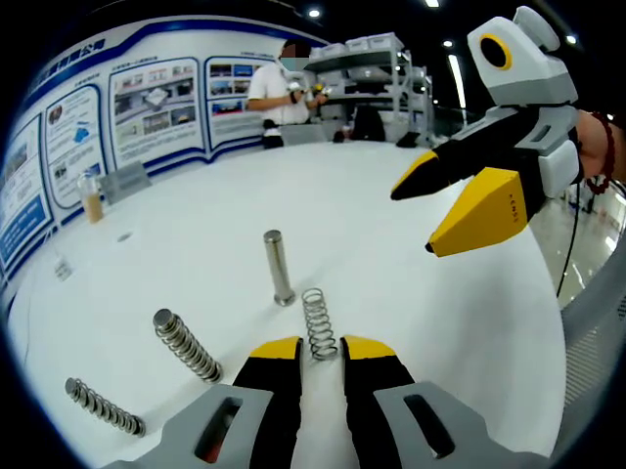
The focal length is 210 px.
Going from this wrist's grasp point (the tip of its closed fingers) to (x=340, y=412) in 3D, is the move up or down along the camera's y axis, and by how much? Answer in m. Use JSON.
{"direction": "down", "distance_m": 0.033}

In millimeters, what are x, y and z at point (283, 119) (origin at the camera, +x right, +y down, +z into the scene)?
(-245, -850, 1285)

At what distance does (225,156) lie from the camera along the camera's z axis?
6.573ft

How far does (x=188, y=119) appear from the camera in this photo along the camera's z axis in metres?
1.494

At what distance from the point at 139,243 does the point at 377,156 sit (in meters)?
0.788

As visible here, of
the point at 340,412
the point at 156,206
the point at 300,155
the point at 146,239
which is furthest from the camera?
the point at 300,155

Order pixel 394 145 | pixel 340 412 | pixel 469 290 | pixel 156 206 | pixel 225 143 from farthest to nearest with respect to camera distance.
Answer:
1. pixel 225 143
2. pixel 394 145
3. pixel 156 206
4. pixel 469 290
5. pixel 340 412

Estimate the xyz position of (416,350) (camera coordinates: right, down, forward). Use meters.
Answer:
(0.063, 0.071, 0.109)

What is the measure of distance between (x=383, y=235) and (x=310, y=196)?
165mm

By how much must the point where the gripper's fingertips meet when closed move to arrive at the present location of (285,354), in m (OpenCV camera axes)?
(-0.018, -0.008, -0.034)

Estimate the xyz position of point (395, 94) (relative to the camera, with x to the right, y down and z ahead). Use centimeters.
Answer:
(75.7, -141.4, 155.6)

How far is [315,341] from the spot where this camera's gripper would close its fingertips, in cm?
0.8

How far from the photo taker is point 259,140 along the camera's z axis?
2.267 metres

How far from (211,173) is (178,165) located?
1463mm

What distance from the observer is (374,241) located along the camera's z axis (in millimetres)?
222

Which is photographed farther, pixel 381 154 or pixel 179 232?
pixel 381 154

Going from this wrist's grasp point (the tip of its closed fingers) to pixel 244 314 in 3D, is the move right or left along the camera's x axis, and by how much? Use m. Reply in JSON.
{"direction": "left", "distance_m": 0.059}

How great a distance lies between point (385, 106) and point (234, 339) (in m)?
3.320

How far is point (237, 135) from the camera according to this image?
2003 mm

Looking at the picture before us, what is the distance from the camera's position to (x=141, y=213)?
371 millimetres

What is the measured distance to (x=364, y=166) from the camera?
0.571 meters

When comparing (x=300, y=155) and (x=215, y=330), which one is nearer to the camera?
(x=215, y=330)

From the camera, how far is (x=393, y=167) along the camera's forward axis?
1.878 ft

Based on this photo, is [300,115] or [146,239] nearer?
[146,239]

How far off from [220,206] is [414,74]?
338.6cm

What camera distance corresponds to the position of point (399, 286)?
0.161m

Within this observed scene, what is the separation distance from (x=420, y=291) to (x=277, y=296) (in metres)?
0.115
